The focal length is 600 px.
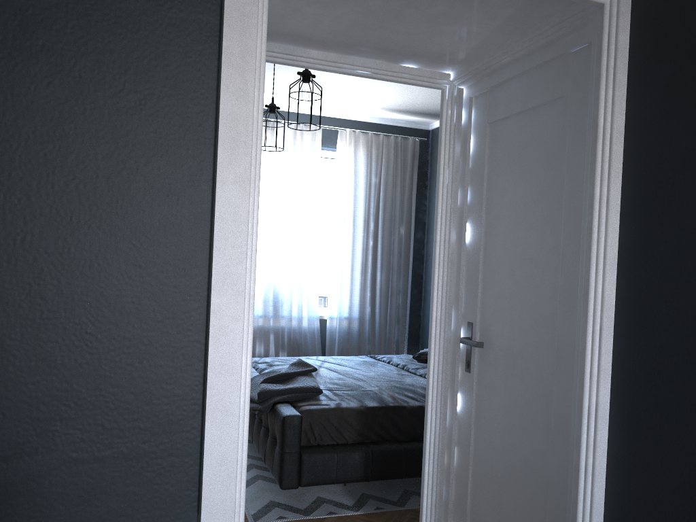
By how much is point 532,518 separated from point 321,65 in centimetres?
187

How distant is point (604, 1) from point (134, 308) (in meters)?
1.52

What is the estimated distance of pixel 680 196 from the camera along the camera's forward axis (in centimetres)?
153

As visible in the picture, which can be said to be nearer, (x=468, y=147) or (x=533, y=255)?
(x=533, y=255)

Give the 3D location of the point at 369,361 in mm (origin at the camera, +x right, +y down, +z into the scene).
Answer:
(172, 732, 4829)

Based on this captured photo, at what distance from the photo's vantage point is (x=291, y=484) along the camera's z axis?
3257 mm

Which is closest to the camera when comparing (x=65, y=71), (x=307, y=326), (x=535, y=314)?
(x=65, y=71)

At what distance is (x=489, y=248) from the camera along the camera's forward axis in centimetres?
241

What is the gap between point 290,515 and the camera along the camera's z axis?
129 inches

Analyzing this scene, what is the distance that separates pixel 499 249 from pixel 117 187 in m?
1.50

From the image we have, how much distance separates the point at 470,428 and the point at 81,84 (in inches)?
75.1

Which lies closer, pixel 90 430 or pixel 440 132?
pixel 90 430

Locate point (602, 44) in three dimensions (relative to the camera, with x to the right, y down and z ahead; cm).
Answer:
(73, -65, 173)

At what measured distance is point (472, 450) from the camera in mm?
2461

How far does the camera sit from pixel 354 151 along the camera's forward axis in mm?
6307

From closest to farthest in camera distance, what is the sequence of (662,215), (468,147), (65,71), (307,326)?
(65,71), (662,215), (468,147), (307,326)

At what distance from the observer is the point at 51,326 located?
1278 millimetres

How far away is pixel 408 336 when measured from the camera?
269 inches

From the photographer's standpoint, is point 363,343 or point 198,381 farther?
point 363,343

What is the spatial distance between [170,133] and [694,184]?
1.27 m

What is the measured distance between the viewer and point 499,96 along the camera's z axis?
2373 millimetres

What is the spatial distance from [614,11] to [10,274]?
170 centimetres

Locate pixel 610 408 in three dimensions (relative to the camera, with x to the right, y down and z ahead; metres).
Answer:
(0.75, 0.39, 1.73)
